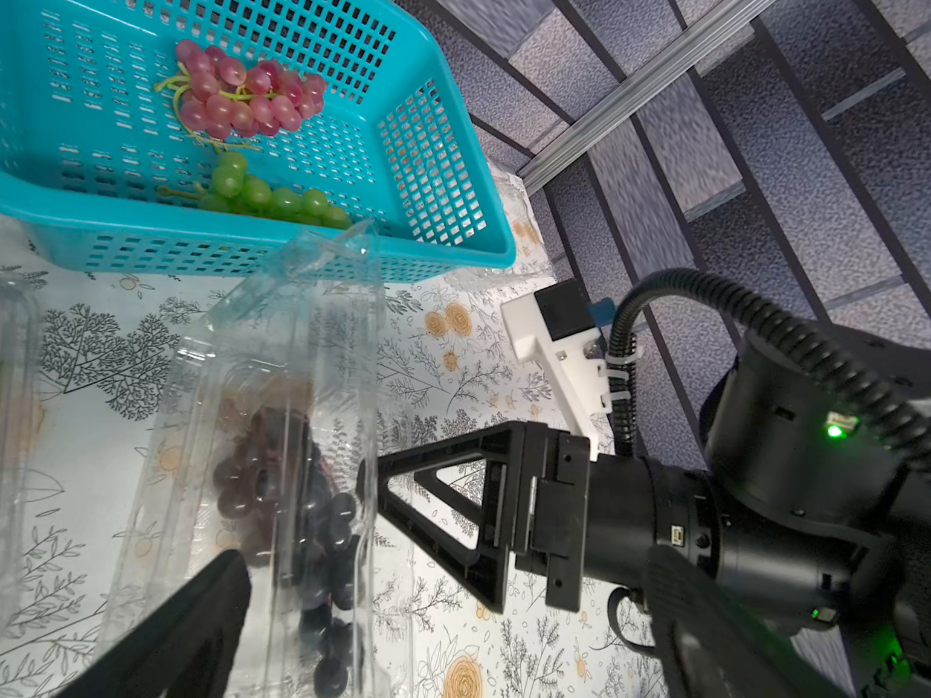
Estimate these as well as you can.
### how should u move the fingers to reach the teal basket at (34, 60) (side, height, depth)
25.0 cm to the left, 11.5 cm up and 23.2 cm forward in the hand's frame.

